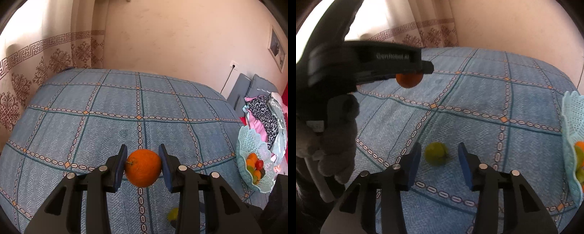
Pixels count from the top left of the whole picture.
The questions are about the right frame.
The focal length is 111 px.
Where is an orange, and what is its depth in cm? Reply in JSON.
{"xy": [409, 81], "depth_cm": 13.4}
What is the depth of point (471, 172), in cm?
7.2
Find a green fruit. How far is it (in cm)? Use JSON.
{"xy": [436, 153], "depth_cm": 12.1}
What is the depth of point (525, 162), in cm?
10.2
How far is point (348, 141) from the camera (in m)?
0.073
